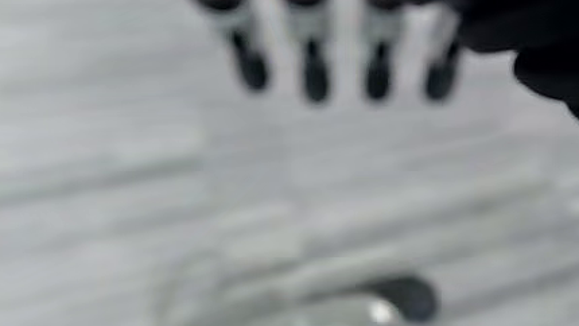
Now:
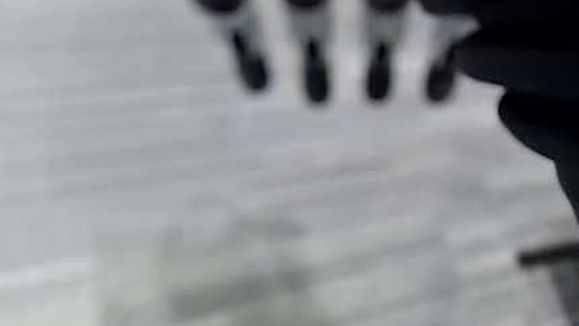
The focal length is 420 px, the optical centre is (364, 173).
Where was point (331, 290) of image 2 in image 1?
[470, 223]
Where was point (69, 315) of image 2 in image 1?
[279, 241]
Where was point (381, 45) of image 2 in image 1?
on the gripper
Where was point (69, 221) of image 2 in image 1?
[268, 171]
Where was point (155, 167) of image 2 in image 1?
[322, 129]
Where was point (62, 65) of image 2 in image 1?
hidden
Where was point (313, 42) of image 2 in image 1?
on the gripper
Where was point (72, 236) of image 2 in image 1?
[271, 182]
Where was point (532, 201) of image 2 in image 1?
out of view
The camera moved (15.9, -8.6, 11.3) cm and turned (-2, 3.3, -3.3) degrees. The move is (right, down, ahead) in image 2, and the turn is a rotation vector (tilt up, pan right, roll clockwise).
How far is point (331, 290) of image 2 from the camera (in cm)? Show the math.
In image 1: (470, 223)
Lens distortion: small
Without the rotation = (470, 223) rotated by (2, -3.3, 3.3) degrees = (442, 213)
Parallax in x = 442 - 331 = 111 px
Pixels from centre = 442 - 364 = 78 px
Depth = (focal length · move right - pixels from centre · move ahead) / parallax = (420 · 15.9 - 78 · 11.3) / 111 = (6678 - 881.4) / 111 = 5796.6 / 111 = 52.2 cm
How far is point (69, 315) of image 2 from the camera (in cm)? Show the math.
In image 1: (279, 241)
Lens distortion: small
Without the rotation = (279, 241) rotated by (2, -3.3, 3.3) degrees = (251, 221)
Parallax in x = 251 - 69 = 182 px
Pixels from centre = 251 - 364 = -113 px
Depth = (focal length · move right - pixels from centre · move ahead) / parallax = (420 · 15.9 - (-113) · 11.3) / 182 = (6678 - (-1276.9)) / 182 = 7954.9 / 182 = 43.7 cm
